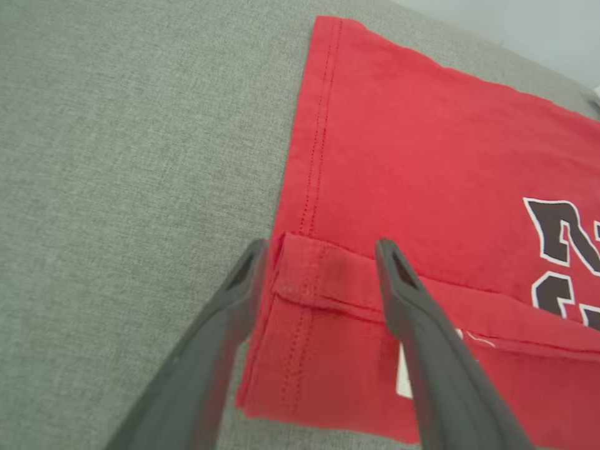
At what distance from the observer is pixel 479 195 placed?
0.162 meters

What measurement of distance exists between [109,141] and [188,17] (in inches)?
3.79

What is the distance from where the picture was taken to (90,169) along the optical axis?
138 mm

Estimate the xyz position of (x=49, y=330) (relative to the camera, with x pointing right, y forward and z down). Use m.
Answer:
(-0.094, 0.116, 0.040)

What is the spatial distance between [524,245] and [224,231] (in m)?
0.155

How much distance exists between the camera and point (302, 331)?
116 millimetres

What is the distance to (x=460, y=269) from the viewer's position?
0.473 ft

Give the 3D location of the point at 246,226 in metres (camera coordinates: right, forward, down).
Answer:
(-0.024, 0.138, 0.001)

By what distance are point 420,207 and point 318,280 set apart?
0.072 metres

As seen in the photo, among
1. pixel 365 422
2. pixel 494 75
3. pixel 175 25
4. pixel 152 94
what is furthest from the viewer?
pixel 494 75

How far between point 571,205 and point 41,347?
278 millimetres

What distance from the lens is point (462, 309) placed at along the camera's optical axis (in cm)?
13.0

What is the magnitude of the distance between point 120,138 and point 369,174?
0.122m

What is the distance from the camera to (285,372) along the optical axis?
11.2cm

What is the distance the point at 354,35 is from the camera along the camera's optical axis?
191mm

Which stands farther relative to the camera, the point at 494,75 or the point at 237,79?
the point at 494,75

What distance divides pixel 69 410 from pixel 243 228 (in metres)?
0.091

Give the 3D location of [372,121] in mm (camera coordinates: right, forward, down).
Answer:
(41, 169, -59)

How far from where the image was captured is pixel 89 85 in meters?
0.154

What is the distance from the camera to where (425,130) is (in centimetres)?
17.4

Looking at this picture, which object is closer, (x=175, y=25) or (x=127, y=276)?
(x=127, y=276)

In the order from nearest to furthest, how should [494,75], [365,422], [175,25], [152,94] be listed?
[365,422] < [152,94] < [175,25] < [494,75]

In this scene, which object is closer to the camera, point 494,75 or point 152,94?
point 152,94
